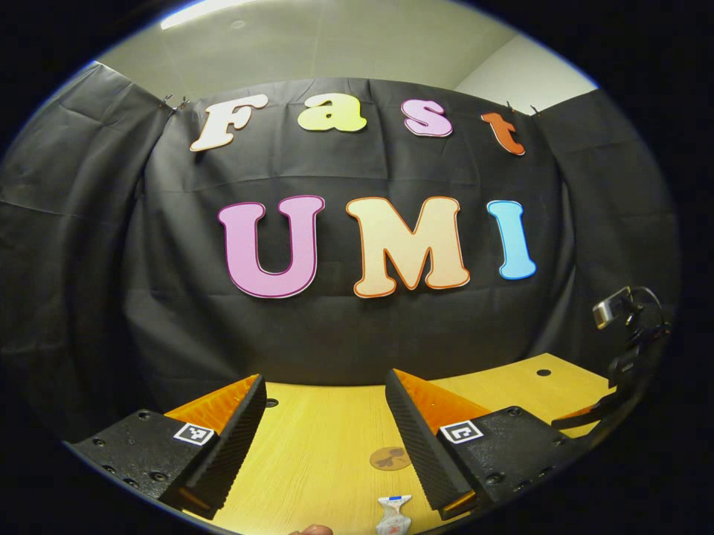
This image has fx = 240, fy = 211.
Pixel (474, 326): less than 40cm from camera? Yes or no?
No

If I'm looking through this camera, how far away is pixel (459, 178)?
Estimated at 69.2cm.

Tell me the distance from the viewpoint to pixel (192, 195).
It's 61.6cm away.

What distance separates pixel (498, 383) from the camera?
Maybe 52.8cm.

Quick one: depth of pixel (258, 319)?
Roughly 61.9cm.

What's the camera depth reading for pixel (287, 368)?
That's 63.4cm.

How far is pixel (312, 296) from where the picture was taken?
I'd say 63.3cm.

